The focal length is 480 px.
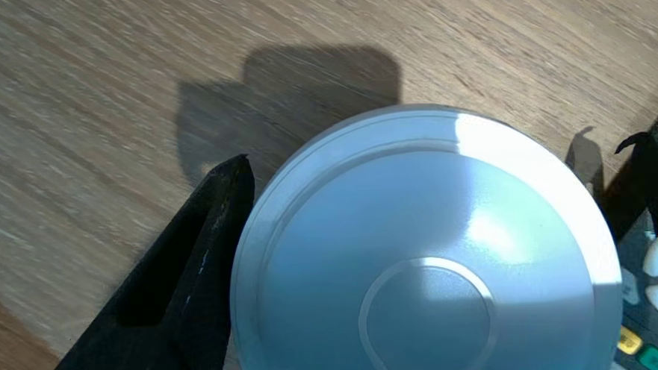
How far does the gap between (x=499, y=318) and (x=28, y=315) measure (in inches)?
6.05

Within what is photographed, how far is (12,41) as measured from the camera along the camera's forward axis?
14.8 centimetres

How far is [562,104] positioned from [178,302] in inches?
4.70

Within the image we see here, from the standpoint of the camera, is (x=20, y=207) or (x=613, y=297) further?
(x=20, y=207)

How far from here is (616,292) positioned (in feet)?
0.248

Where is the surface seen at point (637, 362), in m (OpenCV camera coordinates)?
(0.089, 0.051, 0.134)

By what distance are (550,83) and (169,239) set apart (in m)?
0.114

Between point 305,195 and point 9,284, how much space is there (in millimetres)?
131

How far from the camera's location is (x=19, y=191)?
155 mm

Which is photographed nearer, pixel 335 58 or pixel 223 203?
pixel 223 203

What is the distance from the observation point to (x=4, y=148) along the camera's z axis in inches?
6.03

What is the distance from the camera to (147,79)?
145 mm

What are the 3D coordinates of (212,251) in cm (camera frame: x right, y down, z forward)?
(-1.8, 1.1, 7.8)

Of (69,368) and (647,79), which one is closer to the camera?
(69,368)

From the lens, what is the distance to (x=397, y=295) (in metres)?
0.075

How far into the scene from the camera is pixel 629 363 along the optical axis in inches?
5.31

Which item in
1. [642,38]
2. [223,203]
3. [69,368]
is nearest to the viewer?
[69,368]

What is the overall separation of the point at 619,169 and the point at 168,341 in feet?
0.440

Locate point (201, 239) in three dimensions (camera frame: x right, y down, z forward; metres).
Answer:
(-0.020, 0.009, 0.080)

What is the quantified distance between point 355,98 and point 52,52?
0.305ft

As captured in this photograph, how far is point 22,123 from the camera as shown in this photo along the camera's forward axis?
0.497 feet

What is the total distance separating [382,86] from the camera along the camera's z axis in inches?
5.58

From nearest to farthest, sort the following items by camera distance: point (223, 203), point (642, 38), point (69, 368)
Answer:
1. point (69, 368)
2. point (223, 203)
3. point (642, 38)
